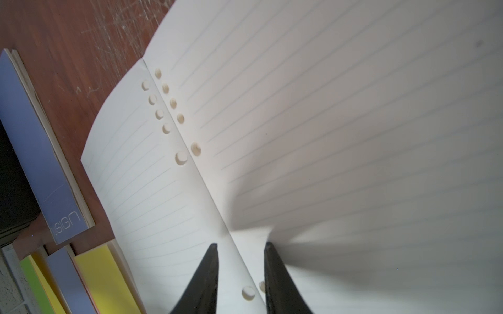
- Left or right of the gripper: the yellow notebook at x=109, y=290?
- Easy: left.
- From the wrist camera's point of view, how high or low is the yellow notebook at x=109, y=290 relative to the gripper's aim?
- Should be 148 mm down.
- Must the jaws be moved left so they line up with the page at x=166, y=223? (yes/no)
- Yes.
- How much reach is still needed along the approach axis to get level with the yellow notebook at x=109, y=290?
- Looks like 60 mm.
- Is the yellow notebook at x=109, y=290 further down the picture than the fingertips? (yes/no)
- Yes.
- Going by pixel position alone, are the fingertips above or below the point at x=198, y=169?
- In the image, the fingertips are below the point at x=198, y=169.
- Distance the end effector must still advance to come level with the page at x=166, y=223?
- About 36 mm.
